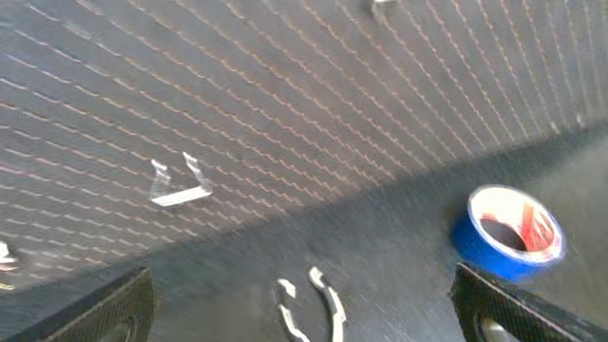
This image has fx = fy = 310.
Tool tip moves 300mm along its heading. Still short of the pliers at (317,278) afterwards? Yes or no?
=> no
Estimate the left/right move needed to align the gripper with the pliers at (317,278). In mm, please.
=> 11mm right
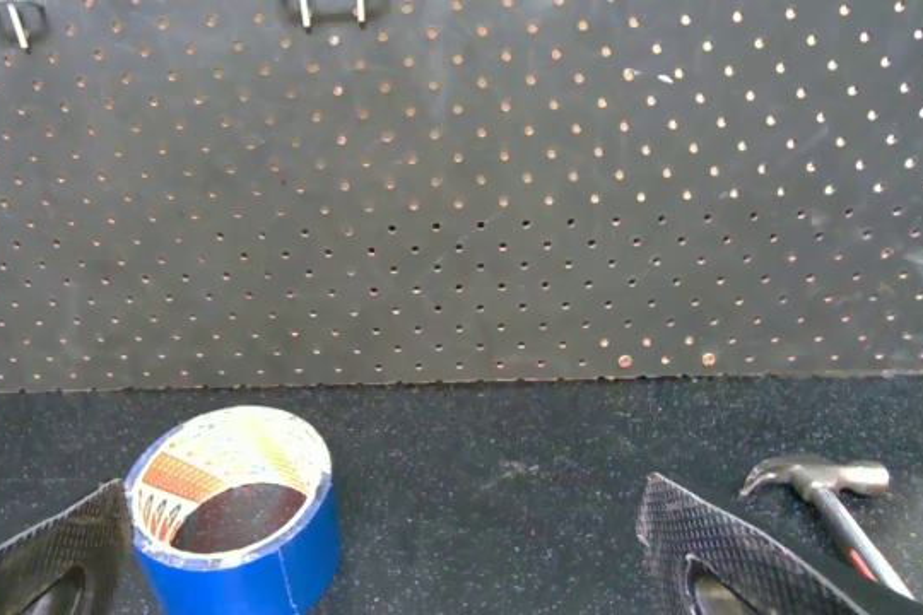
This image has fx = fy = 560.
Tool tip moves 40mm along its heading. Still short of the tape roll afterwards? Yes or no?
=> yes
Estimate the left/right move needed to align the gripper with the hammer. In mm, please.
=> 205mm right
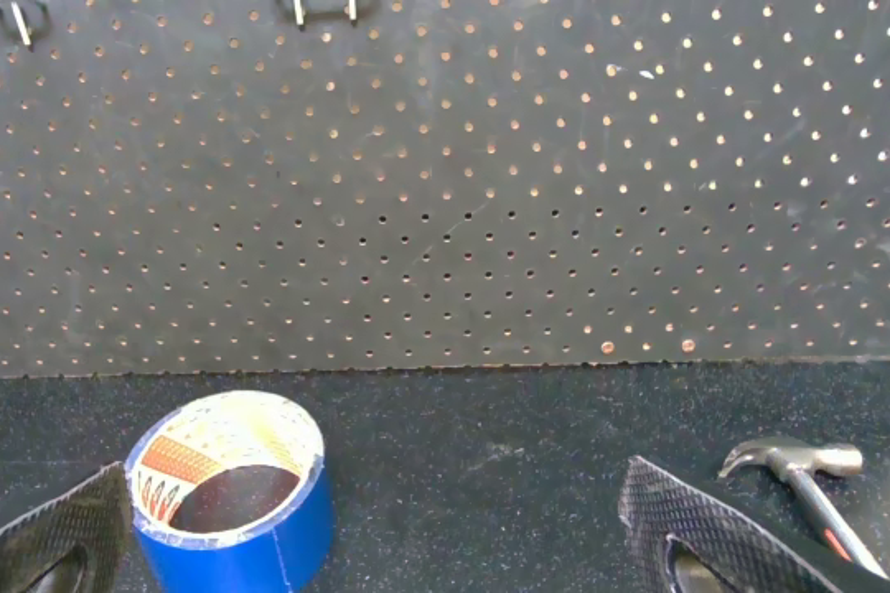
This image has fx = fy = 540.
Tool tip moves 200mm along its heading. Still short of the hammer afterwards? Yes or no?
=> no
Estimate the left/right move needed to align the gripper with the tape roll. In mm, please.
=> 77mm left
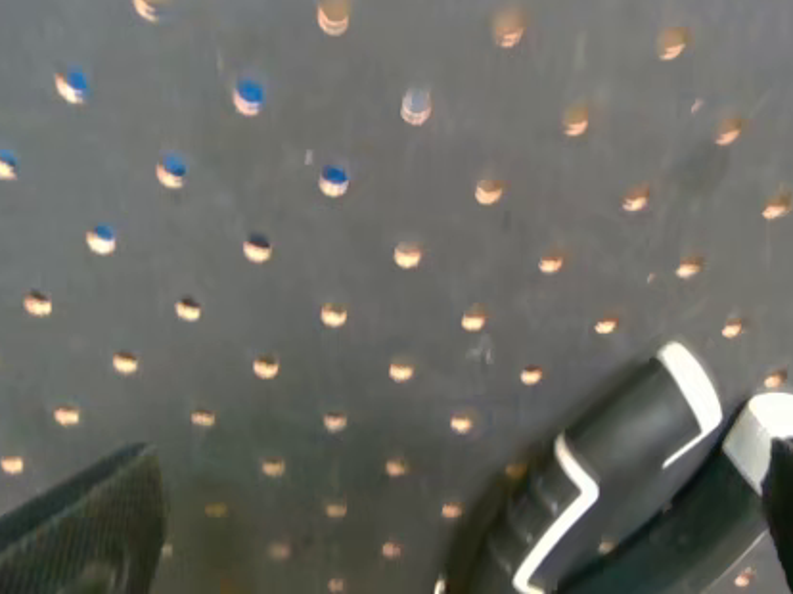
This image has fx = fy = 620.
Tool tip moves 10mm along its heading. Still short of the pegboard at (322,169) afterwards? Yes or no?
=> yes
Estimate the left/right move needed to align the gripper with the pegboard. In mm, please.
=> 23mm left
